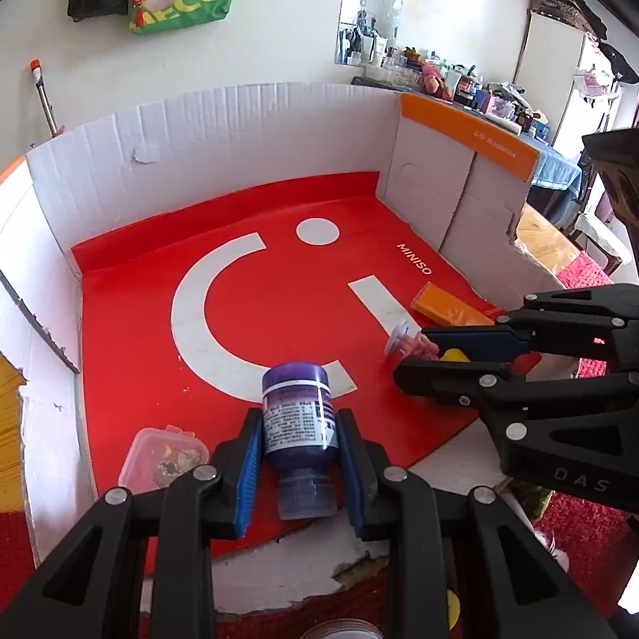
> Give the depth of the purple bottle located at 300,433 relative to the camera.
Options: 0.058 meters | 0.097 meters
0.097 meters
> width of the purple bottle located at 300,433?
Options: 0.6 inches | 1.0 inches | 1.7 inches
1.0 inches
